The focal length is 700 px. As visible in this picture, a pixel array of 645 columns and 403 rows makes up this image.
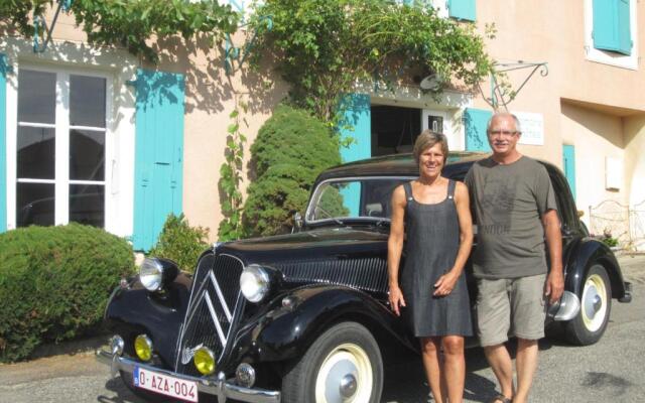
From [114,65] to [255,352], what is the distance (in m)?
4.43

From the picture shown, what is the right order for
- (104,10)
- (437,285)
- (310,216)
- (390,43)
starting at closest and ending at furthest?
(437,285) < (310,216) < (104,10) < (390,43)

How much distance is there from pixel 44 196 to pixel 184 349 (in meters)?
3.64

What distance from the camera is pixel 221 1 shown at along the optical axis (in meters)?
7.74

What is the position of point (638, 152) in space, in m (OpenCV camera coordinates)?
(5.71, -0.88, 12.66)

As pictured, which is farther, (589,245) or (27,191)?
(27,191)

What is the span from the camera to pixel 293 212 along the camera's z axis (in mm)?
7109

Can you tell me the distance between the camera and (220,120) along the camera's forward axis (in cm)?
767

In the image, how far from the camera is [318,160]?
745cm

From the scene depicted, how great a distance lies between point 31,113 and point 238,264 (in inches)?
152

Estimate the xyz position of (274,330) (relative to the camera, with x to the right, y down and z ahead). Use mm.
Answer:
(-241, 652, 3525)

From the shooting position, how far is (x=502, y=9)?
10.2 m

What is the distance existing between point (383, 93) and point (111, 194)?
3.59 m

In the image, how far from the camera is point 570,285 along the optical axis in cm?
523

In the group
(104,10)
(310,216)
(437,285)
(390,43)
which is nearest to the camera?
(437,285)

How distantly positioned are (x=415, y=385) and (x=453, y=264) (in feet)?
4.52

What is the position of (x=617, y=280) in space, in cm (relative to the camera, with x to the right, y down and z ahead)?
(249, 67, 593)

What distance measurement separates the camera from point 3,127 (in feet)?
20.9

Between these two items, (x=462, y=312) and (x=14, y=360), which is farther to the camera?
(x=14, y=360)

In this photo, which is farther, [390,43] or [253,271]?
[390,43]

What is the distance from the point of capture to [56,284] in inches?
209

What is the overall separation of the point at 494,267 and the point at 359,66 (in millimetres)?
4854

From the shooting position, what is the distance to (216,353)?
12.2ft
